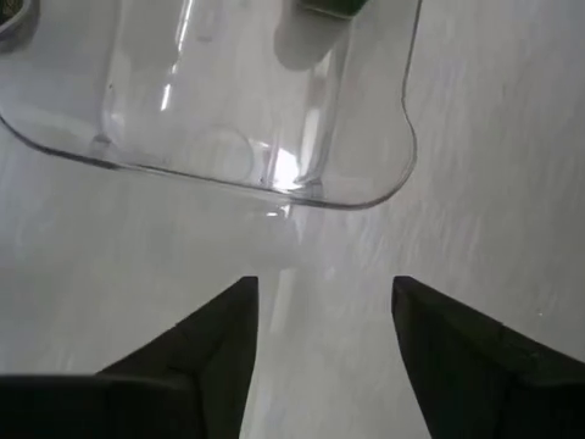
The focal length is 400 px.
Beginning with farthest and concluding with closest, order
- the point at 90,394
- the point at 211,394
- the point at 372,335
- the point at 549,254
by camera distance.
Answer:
1. the point at 549,254
2. the point at 372,335
3. the point at 211,394
4. the point at 90,394

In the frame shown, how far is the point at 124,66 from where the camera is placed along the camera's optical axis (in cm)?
24.5

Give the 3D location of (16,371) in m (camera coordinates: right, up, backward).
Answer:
(-0.170, -0.094, -0.239)

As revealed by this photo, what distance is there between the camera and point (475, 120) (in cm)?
29.4

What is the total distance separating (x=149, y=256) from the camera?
0.252m

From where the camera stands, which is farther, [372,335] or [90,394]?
[372,335]

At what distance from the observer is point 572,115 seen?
31.0 centimetres

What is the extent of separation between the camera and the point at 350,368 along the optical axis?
0.924 ft

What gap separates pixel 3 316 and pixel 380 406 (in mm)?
259

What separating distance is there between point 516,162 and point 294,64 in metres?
0.184

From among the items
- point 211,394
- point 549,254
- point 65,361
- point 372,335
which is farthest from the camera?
point 549,254

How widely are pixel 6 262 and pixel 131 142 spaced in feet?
0.342

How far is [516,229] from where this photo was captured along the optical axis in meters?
0.304

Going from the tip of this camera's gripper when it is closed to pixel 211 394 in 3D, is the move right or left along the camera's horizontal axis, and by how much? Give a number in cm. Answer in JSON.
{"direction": "left", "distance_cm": 2.3}

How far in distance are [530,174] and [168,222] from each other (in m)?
0.271

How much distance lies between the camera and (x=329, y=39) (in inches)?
10.60

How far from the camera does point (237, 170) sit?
0.261 metres

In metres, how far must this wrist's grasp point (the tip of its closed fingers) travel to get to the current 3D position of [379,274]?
0.183

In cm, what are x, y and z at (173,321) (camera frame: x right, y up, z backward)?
(-7.8, -6.7, -25.7)

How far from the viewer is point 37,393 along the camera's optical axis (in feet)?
0.115

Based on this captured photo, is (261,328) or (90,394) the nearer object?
(90,394)

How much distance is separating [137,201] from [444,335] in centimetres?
21.8

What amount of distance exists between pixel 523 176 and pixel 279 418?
25.6 cm

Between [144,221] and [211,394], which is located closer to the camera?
[211,394]

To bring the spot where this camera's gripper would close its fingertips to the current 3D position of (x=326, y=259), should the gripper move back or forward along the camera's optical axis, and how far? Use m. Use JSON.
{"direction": "forward", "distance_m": 0.165}

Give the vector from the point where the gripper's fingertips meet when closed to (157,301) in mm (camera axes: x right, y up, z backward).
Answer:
(-97, -33, -145)

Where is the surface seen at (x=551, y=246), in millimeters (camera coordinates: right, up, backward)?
(205, -22, -311)
